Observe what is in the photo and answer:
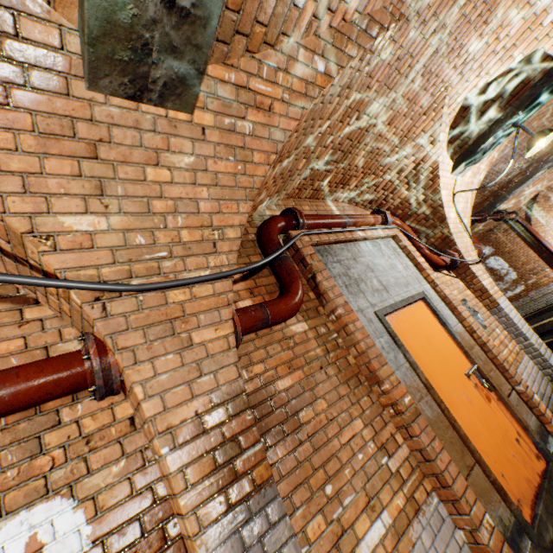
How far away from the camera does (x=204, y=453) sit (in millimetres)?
1446

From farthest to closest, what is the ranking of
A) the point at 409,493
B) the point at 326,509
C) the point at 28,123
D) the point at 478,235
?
the point at 478,235, the point at 409,493, the point at 326,509, the point at 28,123

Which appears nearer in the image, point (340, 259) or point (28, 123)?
point (28, 123)

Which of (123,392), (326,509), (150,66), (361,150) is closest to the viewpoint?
(150,66)

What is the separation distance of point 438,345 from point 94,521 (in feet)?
11.5

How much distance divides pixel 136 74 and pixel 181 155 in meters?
0.44

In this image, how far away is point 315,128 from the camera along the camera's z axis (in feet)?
9.20

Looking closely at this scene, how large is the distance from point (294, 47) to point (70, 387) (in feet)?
8.42

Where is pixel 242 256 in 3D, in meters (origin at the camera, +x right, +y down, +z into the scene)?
(-0.34, -0.20, 2.75)

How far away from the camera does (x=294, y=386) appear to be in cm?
218

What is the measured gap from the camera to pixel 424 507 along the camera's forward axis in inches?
82.8

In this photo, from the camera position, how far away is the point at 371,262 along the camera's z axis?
3.69 meters

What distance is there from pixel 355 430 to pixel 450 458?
2.80 feet

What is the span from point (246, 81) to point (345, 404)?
8.37 feet

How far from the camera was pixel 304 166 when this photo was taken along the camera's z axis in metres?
3.32

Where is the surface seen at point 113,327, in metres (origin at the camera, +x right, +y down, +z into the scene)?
(-0.86, 0.27, 1.46)

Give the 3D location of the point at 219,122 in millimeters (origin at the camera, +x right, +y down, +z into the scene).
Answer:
(-385, -1034, 1854)

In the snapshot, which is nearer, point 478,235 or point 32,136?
point 32,136

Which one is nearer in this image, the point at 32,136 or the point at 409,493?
the point at 32,136

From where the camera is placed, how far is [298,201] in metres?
3.89

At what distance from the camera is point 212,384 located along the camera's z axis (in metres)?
1.63

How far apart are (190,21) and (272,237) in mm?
1744

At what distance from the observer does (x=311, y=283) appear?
9.59ft
